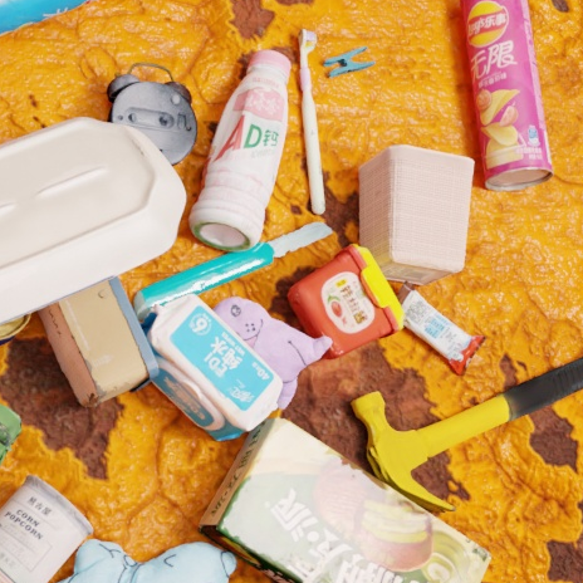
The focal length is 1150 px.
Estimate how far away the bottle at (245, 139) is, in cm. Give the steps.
Opposite edges: (271, 50), (219, 249)
Actual size ≈ 19.4 cm
Apparent size = √((271 − 219)² + (249 − 50)²) = 206 px
Depth = focal length × actual size / apparent size = 1150 × 19.4 / 206 = 108.3 cm
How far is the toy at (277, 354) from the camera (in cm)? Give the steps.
Opposite edges: (220, 301), (288, 406)
Actual size ≈ 11.3 cm
Apparent size = √((288 − 220)² + (406 − 301)²) = 125 px
Depth = focal length × actual size / apparent size = 1150 × 11.3 / 125 = 104.0 cm
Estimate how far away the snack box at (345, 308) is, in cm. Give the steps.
Opposite edges: (336, 253), (385, 336)
Actual size ≈ 8.9 cm
Apparent size = √((385 − 336)² + (336 − 253)²) = 96 px
Depth = focal length × actual size / apparent size = 1150 × 8.9 / 96 = 106.6 cm
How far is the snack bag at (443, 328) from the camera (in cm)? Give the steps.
Opposite edges: (399, 293), (479, 347)
Actual size ≈ 9.3 cm
Apparent size = √((479 − 399)² + (347 − 293)²) = 97 px
Depth = focal length × actual size / apparent size = 1150 × 9.3 / 97 = 110.3 cm
